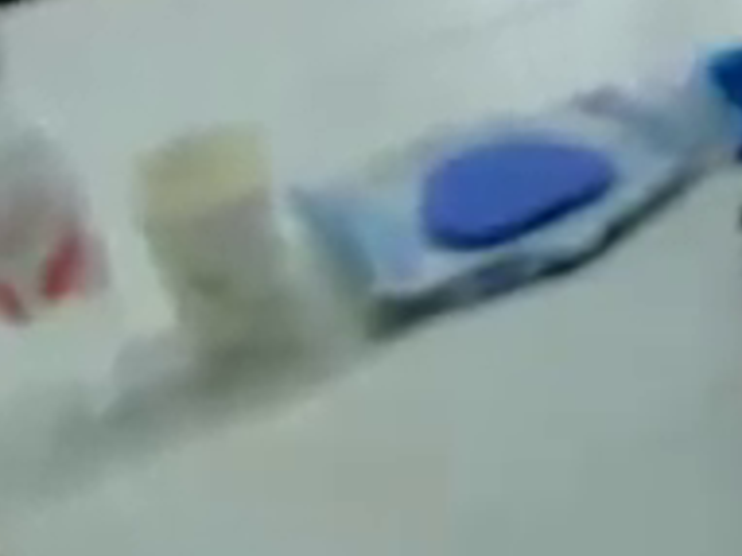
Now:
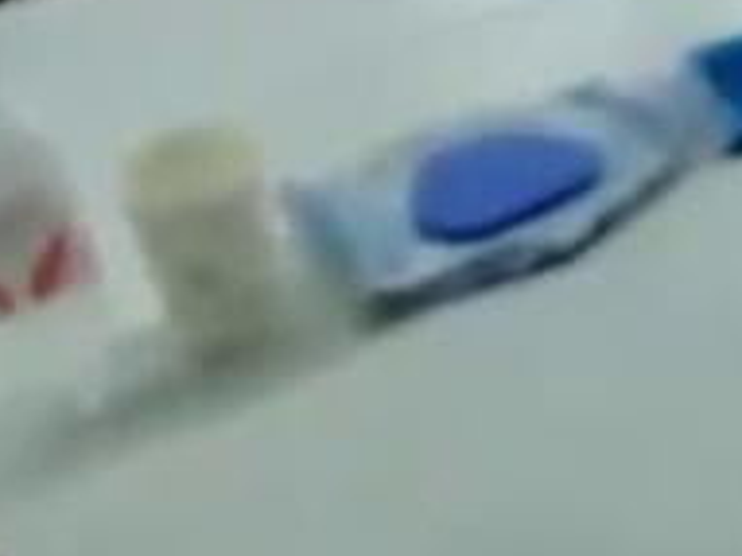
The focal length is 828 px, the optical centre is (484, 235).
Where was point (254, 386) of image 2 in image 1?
[263, 391]
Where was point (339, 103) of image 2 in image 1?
[350, 108]
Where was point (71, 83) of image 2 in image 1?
[82, 86]
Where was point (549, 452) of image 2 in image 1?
[558, 460]
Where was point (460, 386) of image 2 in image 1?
[469, 393]
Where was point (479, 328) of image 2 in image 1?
[489, 335]
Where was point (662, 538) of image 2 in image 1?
[670, 546]
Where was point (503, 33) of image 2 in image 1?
[513, 39]
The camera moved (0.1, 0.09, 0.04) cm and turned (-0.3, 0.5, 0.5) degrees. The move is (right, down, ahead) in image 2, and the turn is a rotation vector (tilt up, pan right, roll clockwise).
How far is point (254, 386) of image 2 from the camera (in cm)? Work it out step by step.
Match in image 1: (263, 391)
Lens distortion: too large to triangulate
Depth by eye: about 33.7 cm
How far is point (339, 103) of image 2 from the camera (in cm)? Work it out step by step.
Match in image 1: (350, 108)
Lens distortion: small
Without the rotation = (350, 108) rotated by (0.3, -0.5, -0.5) degrees = (341, 105)
Shift in x = 341 - 339 = 2 px, too small to triangulate
Depth by eye: about 56.6 cm
